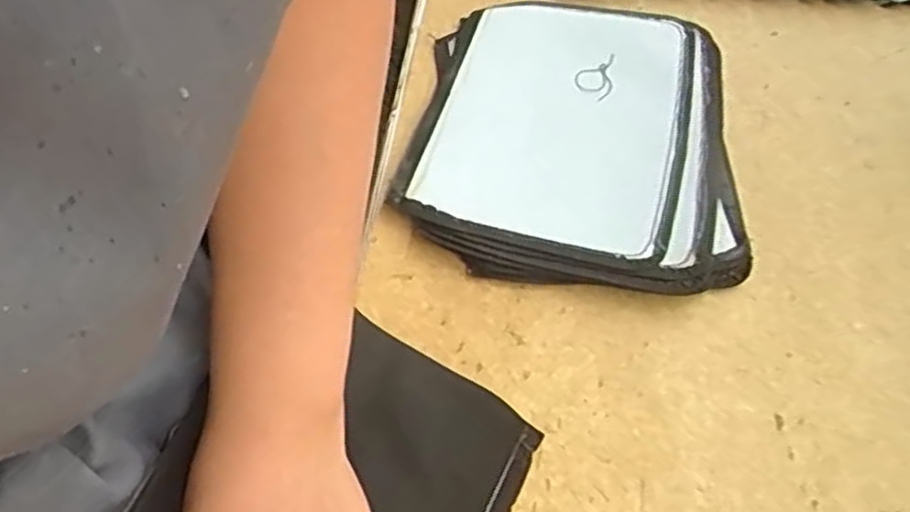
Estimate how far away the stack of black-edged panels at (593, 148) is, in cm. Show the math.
Edges: (389, 187), (736, 187)
Actual size ≈ 21.9 cm
Apparent size = 736 - 389 = 347 px
Focal length ≈ 740 px
Depth = focal length * actual size / apparent size = 740 * 21.9 / 347 = 46.7 cm
